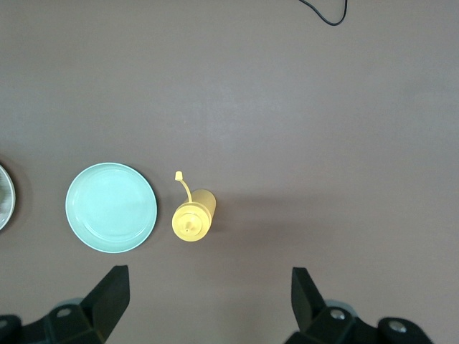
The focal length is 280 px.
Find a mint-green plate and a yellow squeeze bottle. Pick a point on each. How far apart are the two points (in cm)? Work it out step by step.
Mint-green plate: at (110, 201), depth ~ 60.7 cm
Yellow squeeze bottle: at (191, 218), depth ~ 43.8 cm
Gap across the image ~ 20.2 cm
Depth gap = 60.7 - 43.8 = 16.9 cm
Distance = sqrt(gap across the image**2 + depth gap**2) = sqrt(20.2**2 + 16.9**2) = 26.3 cm
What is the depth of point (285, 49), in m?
0.580
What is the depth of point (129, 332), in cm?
64.7
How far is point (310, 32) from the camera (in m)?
0.575
